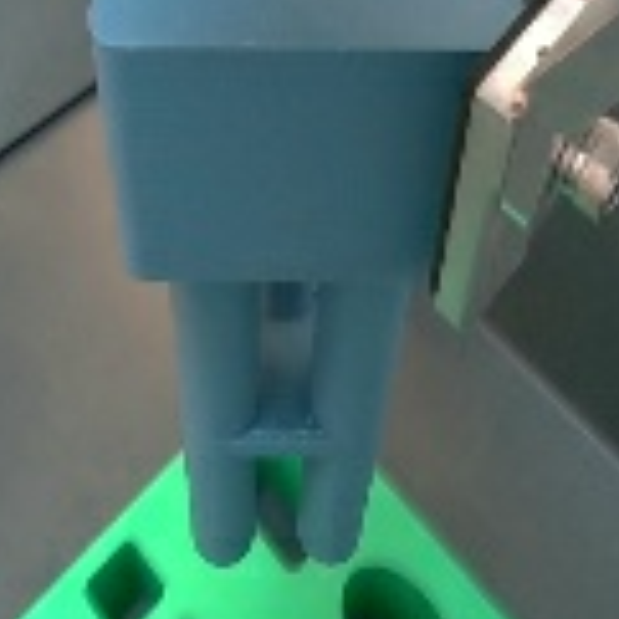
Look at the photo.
am i right that the surface at (498, 166) is further from camera than the surface at (560, 611)
No
is the surface at (242, 514) closer than 10 centimeters to the camera
No
How far from the camera would you say the surface at (473, 140) is? Roughly is fine.
That's 12 centimeters.
Please tell me the depth of the surface at (227, 258) as seen from the camera. Roughly is fine.
14 centimeters or so.
Depth reading at the surface at (611, 386)? Roughly is fine.
About 42 centimeters from the camera.
In this photo, does the surface at (294, 79) lie less than 30 centimeters from the point the shot was taken from?
Yes
Measure how far the surface at (227, 258) and the surface at (611, 386) are from each other. Roughly is fine.
approx 33 centimeters
